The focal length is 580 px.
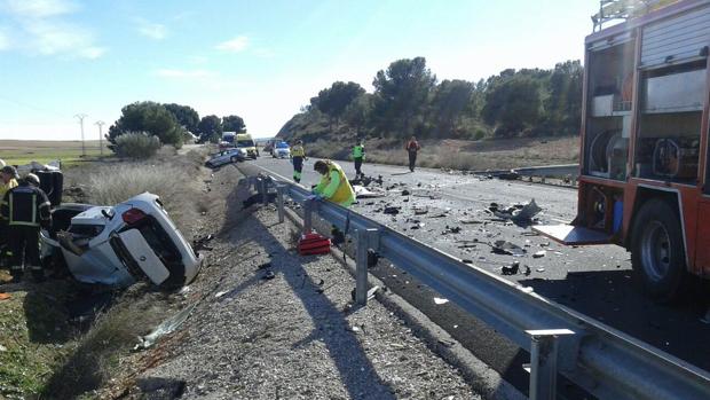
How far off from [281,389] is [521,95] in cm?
5905

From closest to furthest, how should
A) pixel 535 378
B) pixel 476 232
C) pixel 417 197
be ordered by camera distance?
pixel 535 378 → pixel 476 232 → pixel 417 197

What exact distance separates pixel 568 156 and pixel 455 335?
33.3m

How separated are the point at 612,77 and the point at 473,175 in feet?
55.3

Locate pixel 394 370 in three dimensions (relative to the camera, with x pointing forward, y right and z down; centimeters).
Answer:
(410, 28, 121)

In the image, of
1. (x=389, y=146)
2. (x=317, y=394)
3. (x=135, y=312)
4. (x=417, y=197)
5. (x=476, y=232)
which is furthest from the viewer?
(x=389, y=146)

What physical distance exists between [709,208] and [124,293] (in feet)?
23.5

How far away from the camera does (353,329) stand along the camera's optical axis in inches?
196

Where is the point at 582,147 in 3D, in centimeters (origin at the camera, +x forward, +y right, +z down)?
(773, 305, -71)

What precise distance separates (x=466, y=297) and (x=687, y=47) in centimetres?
373

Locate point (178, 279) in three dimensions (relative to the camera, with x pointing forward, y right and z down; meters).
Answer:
(8.05, -2.47, 1.10)

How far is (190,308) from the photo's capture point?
7.30 metres

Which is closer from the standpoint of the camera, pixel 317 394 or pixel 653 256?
pixel 317 394

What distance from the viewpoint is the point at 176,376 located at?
4.79 metres

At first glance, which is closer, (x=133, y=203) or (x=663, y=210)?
(x=663, y=210)

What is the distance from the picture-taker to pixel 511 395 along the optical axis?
12.0 ft

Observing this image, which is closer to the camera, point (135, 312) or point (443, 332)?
point (443, 332)

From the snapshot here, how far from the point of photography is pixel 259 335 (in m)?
5.28

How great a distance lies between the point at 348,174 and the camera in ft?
86.9

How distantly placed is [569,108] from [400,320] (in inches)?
2302

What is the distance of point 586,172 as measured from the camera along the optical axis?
25.0 feet

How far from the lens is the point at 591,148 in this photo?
759 centimetres

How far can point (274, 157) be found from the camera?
165 feet
